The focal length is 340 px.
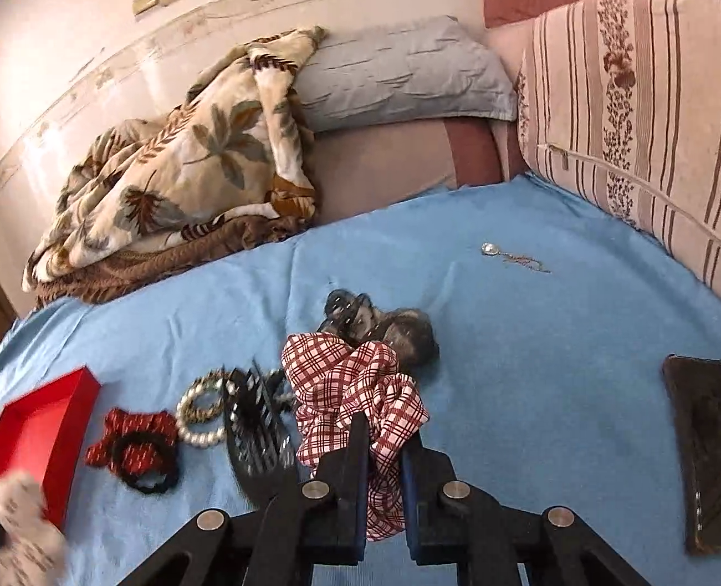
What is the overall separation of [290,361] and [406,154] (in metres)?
0.519

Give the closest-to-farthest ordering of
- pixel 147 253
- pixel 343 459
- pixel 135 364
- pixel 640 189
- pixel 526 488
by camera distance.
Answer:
pixel 343 459, pixel 526 488, pixel 640 189, pixel 135 364, pixel 147 253

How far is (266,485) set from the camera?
0.563 feet

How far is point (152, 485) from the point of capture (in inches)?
7.78

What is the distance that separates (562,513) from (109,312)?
688 mm

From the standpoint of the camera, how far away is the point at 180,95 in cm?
68.4

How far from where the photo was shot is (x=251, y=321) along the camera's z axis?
14.49 inches

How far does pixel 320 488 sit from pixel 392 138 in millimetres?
581

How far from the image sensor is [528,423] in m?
0.189

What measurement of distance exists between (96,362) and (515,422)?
52.3 cm

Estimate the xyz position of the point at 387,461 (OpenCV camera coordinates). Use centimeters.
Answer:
(0.8, 5.0, 9.3)

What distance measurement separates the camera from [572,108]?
367mm

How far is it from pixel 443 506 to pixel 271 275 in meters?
0.412

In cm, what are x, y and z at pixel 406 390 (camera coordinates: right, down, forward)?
(1.5, 3.2, 10.8)

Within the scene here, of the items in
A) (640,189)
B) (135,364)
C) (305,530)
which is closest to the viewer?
(305,530)

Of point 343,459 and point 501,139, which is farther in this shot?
point 501,139

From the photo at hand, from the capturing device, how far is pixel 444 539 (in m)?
0.056

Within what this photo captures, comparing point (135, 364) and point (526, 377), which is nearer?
point (526, 377)

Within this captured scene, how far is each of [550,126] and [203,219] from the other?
0.584 metres

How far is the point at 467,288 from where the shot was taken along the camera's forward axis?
0.327m

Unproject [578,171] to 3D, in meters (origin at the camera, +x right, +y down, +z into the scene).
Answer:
(0.312, -0.190, 0.402)

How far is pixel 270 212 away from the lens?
0.555 m

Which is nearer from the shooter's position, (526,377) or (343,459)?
(343,459)
